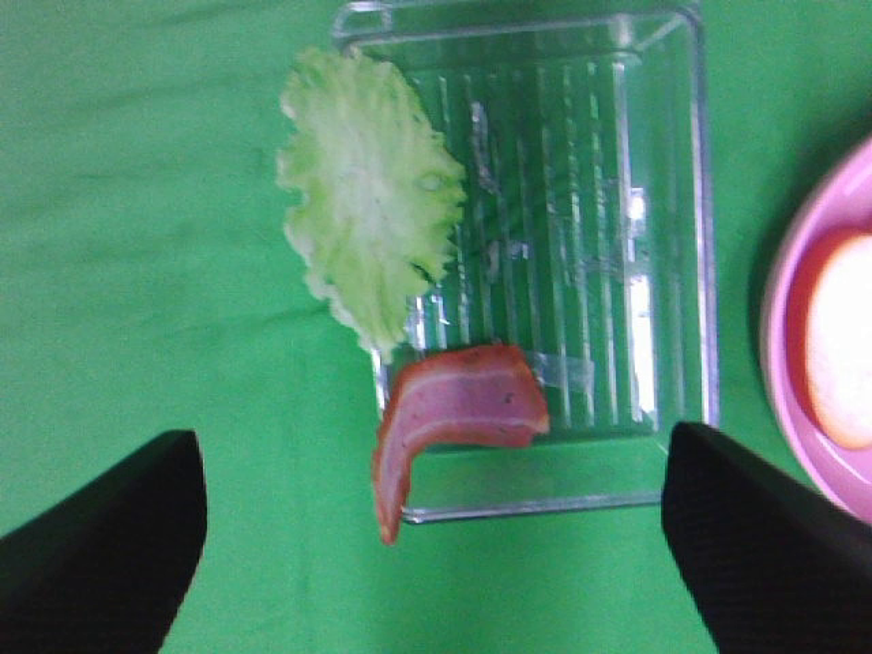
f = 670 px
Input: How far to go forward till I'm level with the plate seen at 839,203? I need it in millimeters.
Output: The forward distance from the fingertips along the gripper's axis to the plate seen at 839,203 is 181 mm.
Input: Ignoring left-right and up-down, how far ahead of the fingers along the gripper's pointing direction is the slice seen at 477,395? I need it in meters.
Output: In the gripper's forward direction, the gap from the tips to the slice seen at 477,395 measures 0.169 m.
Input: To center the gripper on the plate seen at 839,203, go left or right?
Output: To line up with the plate seen at 839,203, the gripper must shift right.
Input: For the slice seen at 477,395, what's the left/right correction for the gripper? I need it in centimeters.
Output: The TCP must translate sideways to align with the slice seen at 477,395, by 2.3 cm to the right.
